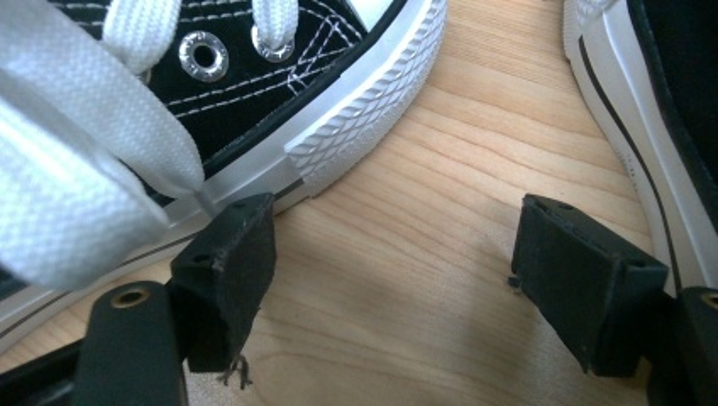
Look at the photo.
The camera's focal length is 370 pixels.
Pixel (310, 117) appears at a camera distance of 10 cm.
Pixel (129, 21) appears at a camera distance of 7 cm.
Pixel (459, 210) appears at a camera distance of 12 cm.
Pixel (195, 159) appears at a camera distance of 8 cm.
